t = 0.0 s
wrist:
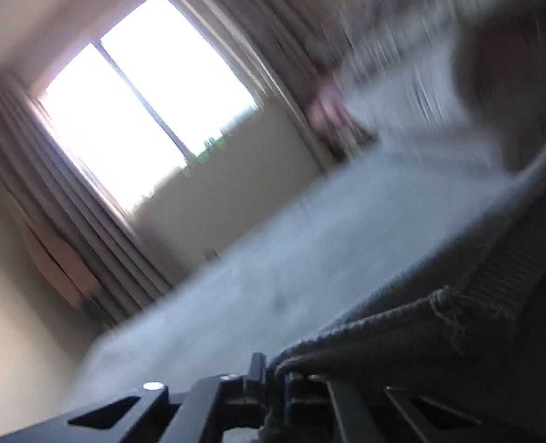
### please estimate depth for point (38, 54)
roughly 6.8 ft

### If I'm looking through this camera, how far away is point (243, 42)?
roughly 6.7 ft

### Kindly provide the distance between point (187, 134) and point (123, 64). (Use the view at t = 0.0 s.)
roughly 2.5 ft

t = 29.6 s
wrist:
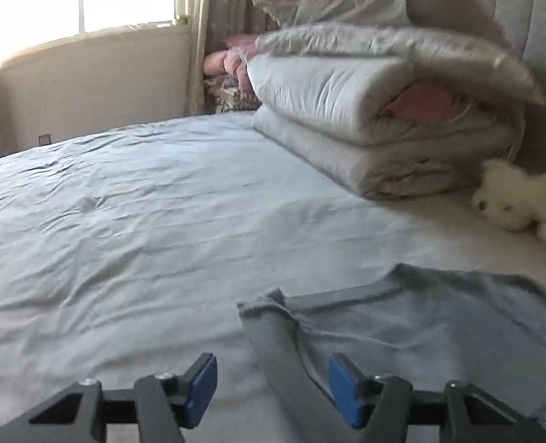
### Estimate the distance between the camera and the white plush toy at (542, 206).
roughly 1.6 ft

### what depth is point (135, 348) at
roughly 0.9 ft

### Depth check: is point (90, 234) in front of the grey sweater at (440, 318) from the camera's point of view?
no

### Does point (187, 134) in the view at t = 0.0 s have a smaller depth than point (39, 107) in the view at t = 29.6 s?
no

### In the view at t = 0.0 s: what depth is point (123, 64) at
roughly 7.3 ft

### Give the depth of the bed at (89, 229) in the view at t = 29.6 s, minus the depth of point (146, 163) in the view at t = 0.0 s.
-6.2 ft

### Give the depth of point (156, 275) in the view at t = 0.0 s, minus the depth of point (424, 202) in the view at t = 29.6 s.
5.5 ft

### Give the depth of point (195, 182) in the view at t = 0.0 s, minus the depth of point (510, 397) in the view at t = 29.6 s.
6.8 ft

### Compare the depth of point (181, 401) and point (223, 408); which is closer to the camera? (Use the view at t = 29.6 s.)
point (181, 401)

